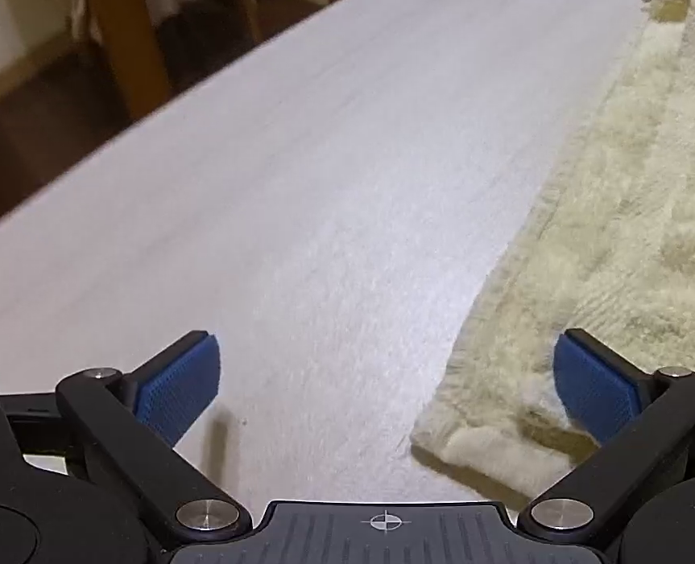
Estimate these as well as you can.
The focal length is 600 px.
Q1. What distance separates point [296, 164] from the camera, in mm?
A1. 232 mm

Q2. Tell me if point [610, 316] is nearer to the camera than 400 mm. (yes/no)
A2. Yes

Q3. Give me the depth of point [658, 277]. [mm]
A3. 169 mm

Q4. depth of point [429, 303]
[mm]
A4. 184 mm

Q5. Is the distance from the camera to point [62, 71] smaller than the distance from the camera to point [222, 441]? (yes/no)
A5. No

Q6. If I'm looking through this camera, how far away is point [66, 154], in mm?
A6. 1330 mm

